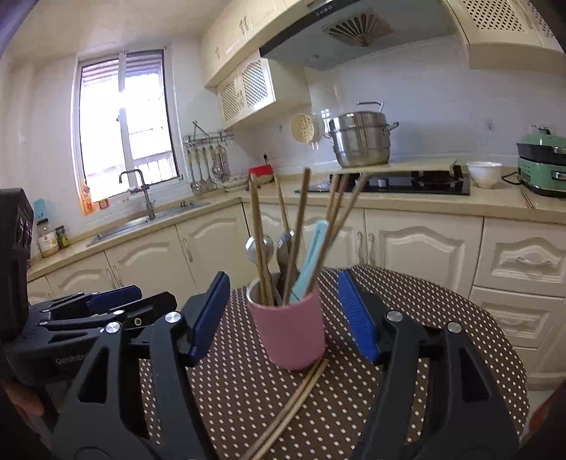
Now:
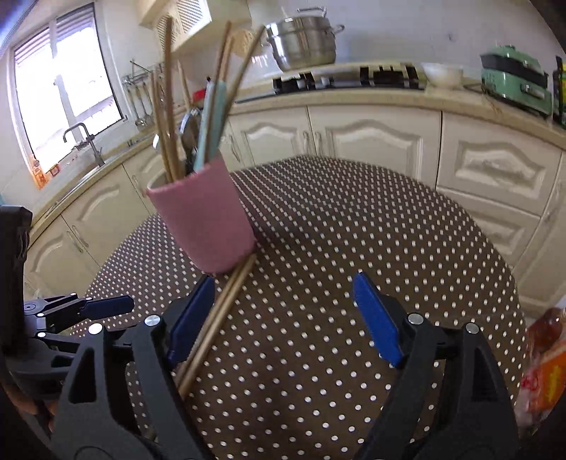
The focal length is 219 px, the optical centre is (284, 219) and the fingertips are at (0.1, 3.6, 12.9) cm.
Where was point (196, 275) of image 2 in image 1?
[270, 367]
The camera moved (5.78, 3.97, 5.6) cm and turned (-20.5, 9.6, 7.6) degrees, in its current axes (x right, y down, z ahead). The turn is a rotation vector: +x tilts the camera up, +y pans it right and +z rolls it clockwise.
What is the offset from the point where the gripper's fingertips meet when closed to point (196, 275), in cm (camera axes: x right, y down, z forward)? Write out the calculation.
Match in image 1: (270, 367)
Lens distortion: too large to triangulate
Depth by eye: about 22.4 cm
Right of the camera: about -9.7 cm
Down from the camera: about 6.2 cm
From the fingertips = (right, down, depth) - fingertips = (-9.7, 6.2, 22.4) - (0.1, 3.6, 12.9) = (-9.8, 2.6, 9.5) cm
Between the fingers? no
